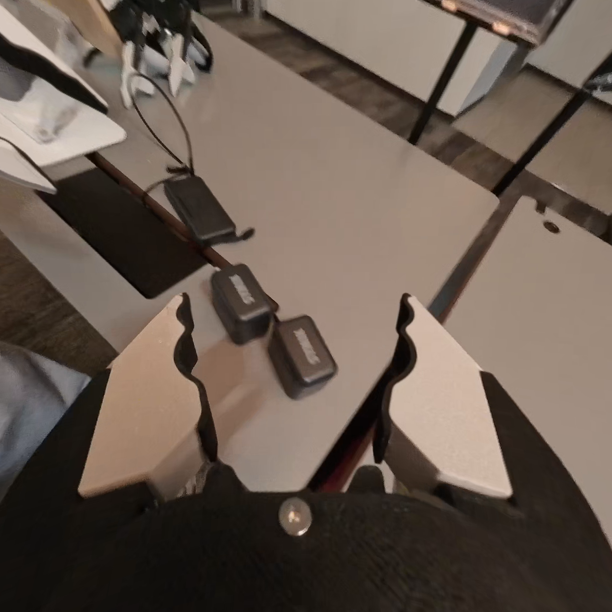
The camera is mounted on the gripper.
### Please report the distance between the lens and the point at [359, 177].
The depth is 58.5 centimetres.

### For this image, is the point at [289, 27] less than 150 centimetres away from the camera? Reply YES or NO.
NO

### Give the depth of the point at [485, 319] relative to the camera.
The point at [485, 319] sits about 41.4 centimetres away.

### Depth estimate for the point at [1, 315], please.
The point at [1, 315] sits about 93.6 centimetres away.

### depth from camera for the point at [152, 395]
Close to 7.4 centimetres.

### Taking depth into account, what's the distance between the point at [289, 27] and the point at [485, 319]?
About 386.1 centimetres apart.

